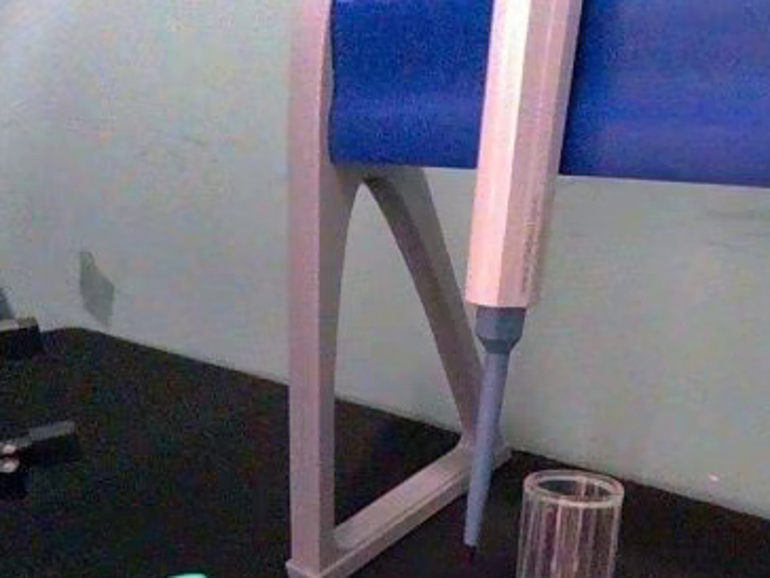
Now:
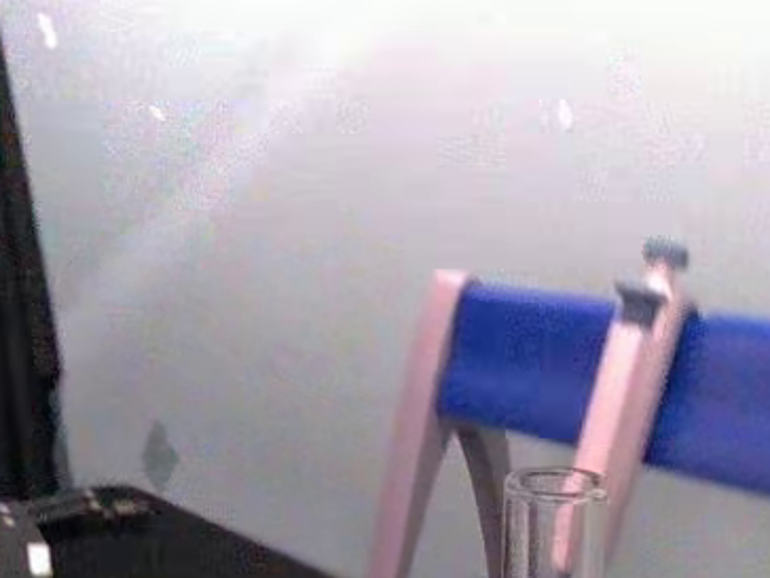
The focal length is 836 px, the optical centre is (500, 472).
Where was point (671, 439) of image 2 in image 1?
[589, 134]
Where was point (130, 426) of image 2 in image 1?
[58, 262]
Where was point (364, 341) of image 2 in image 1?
[269, 113]
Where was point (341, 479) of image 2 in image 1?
[279, 279]
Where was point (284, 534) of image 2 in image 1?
[236, 350]
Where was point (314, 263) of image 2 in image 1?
[195, 27]
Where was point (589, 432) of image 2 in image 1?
[487, 139]
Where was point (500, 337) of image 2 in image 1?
[382, 50]
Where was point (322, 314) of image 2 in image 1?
[218, 89]
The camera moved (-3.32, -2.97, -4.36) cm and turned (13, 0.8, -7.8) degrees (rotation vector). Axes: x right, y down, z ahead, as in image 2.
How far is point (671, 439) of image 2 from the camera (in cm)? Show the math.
Same point in image 1: (589, 134)
Lens distortion: small
Without the rotation = (589, 134) rotated by (-13, -0.8, 7.8) degrees = (602, 352)
Shift in y = 352 - 439 = -87 px
Pixels from centre = 352 - 472 = -120 px
Depth = (focal length × move down - pixels from centre × move ahead) / shift = (836 × (-2.97) - (-120) × (-4.36)) / (-87) = (-2482.92 - 523.2) / (-87) = -3006.12 / (-87) = 34.6 cm
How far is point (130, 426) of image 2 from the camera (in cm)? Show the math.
Same point in image 1: (58, 262)
Lens distortion: small
Without the rotation = (58, 262) rotated by (-13, -0.8, 7.8) degrees = (79, 398)
Shift in x = 79 - 130 = -51 px
Pixels from centre = 79 - 500 = -421 px
Depth = (focal length × move right - pixels from centre × move ahead) / shift = (836 × (-3.32) - (-421) × (-4.36)) / (-51) = (-2775.52 - 1835.56) / (-51) = -4611.08 / (-51) = 90.4 cm
